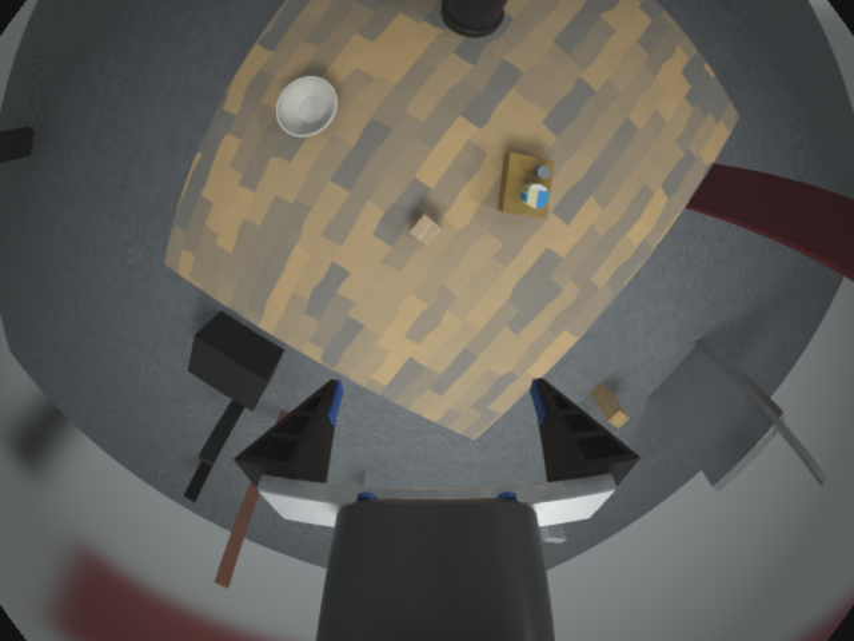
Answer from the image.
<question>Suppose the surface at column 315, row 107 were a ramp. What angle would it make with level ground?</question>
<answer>0°</answer>
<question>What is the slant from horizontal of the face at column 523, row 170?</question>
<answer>0°</answer>
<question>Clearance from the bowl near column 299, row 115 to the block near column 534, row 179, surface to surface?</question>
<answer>0.243 m</answer>
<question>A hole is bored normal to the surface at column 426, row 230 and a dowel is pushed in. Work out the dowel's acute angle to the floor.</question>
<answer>90°</answer>
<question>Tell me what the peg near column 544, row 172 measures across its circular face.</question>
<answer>0.019 m</answer>
